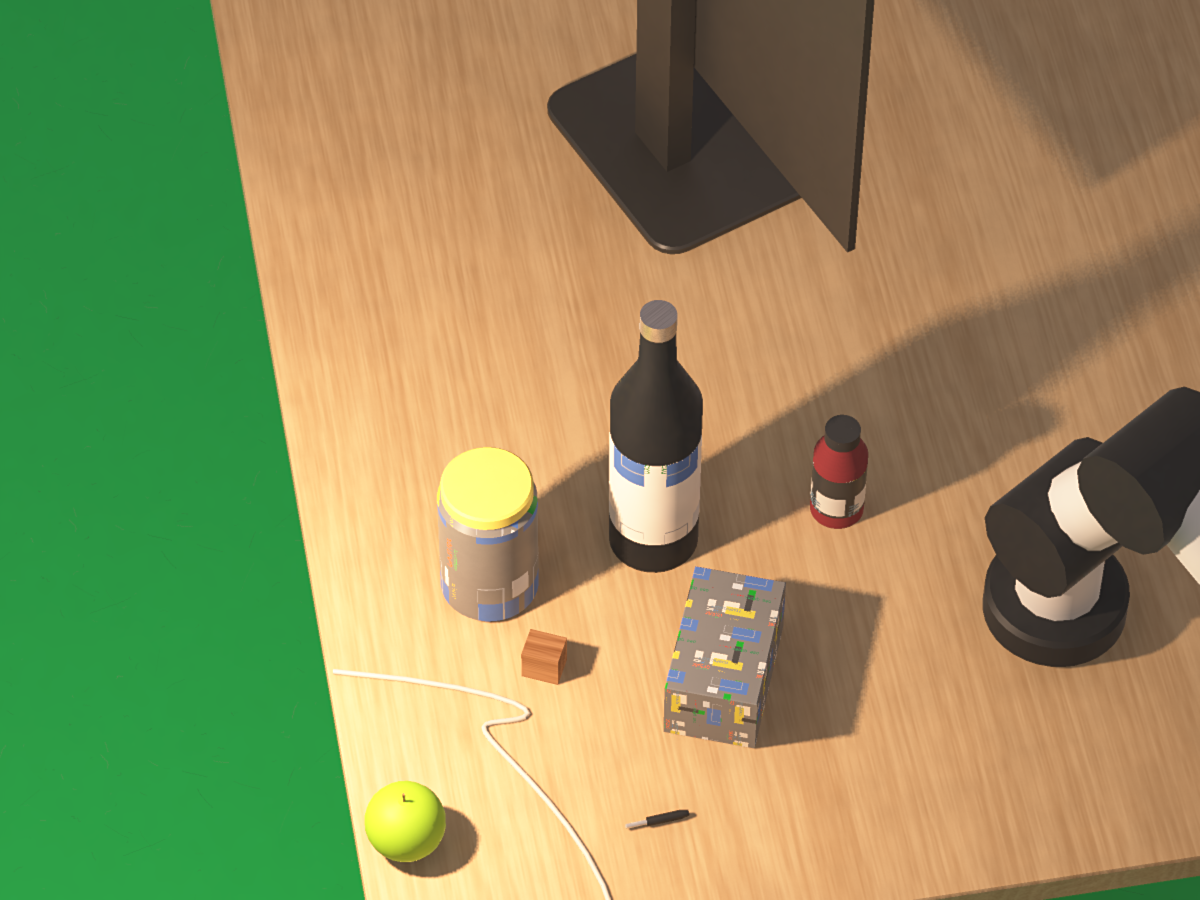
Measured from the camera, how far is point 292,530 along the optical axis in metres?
4.940

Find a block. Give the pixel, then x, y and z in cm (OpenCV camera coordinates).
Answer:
(544,656), at (-4.6, 17.0, 372.5)

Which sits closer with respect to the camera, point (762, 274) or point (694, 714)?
point (694, 714)

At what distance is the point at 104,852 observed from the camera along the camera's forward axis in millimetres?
4692

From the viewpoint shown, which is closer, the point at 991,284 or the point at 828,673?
the point at 828,673

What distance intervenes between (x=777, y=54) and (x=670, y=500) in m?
0.391

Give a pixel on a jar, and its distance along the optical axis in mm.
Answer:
(488, 534), 3683 mm

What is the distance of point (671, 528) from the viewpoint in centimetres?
376.9

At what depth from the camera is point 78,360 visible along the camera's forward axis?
200.00 inches

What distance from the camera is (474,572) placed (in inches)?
146.61

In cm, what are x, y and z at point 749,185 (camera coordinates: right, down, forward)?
(13.4, -23.7, 406.0)

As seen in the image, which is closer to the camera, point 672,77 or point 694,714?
point 694,714

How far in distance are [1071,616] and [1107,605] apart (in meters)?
0.035

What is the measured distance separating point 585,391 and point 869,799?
478mm

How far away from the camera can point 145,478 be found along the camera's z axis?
4981 millimetres

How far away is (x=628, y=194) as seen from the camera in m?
4.053

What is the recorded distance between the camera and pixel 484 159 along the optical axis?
13.418ft

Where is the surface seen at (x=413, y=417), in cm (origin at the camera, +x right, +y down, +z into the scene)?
(-16.1, -2.8, 391.3)

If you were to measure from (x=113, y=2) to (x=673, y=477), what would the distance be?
6.215 feet
